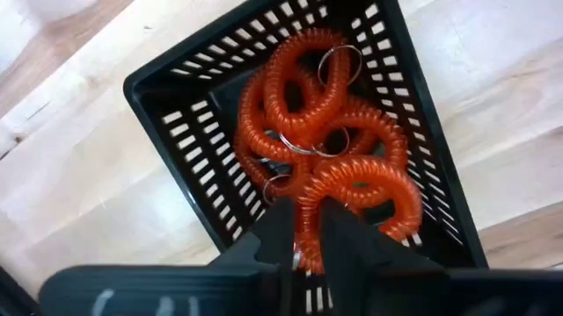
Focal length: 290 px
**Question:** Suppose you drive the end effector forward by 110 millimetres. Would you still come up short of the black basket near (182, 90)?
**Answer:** No.

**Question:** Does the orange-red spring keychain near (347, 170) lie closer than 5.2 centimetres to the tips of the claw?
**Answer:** Yes.

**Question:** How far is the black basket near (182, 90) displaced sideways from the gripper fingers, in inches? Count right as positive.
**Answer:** -2.4

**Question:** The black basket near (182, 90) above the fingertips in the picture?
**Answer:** Yes.

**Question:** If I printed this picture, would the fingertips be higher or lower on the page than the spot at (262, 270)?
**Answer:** Higher.

